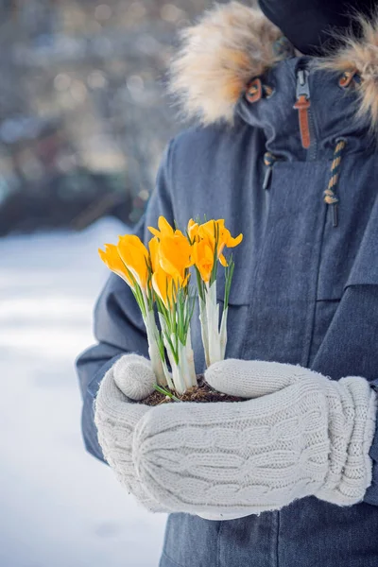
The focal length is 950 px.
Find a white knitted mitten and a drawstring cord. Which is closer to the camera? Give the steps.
White knitted mitten: at (125, 419), depth ~ 88.1 cm
Drawstring cord: at (335, 180), depth ~ 104.7 cm
Comparison: 88.1 < 104.7
Closer: white knitted mitten
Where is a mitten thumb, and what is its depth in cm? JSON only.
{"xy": [253, 377], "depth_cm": 88.7}
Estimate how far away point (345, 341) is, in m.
0.982
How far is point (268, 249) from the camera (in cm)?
105.9
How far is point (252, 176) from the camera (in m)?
1.122
